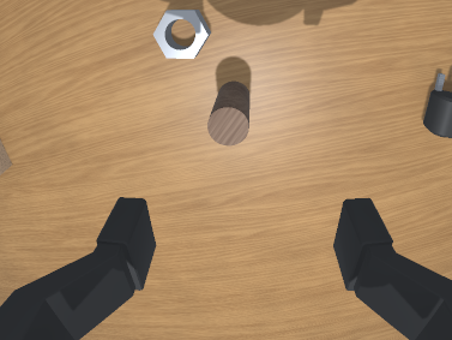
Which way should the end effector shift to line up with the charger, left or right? right
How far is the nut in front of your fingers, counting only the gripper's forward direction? 6.7 inches
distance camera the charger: 9.3 inches
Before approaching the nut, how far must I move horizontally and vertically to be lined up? left: 2.4 inches; up: 1.5 inches
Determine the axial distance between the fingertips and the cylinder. 4.5 inches
